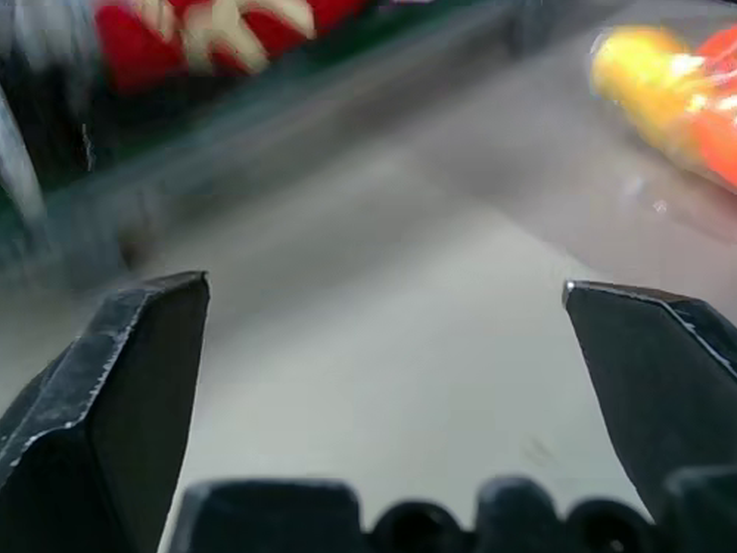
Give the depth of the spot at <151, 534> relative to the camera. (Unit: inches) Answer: about 2.8 in
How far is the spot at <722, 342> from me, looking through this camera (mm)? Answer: about 72 mm
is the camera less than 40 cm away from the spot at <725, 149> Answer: yes
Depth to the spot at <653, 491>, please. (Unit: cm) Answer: about 8.0 cm
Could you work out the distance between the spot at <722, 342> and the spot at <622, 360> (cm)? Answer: about 1.8 cm
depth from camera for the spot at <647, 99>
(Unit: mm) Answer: about 353 mm
